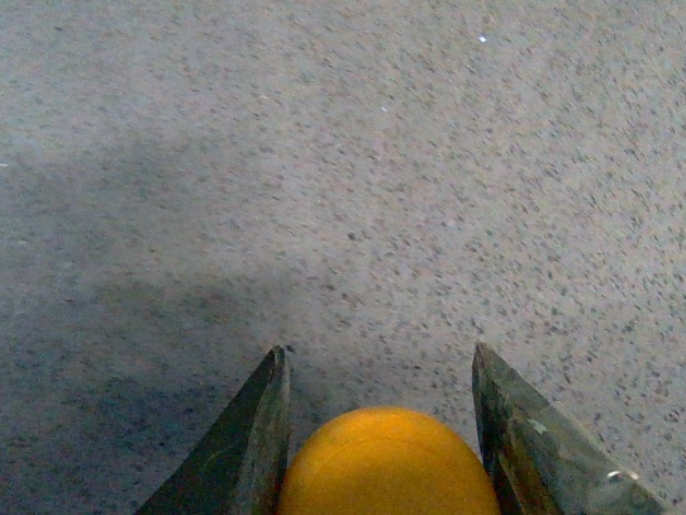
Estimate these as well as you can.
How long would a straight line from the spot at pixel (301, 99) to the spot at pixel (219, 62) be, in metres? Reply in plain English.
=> Looks like 0.055 m.
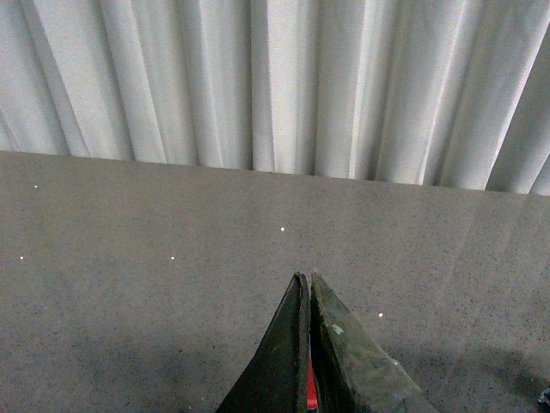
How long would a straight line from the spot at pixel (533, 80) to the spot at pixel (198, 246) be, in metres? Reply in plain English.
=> Looks like 0.609 m.
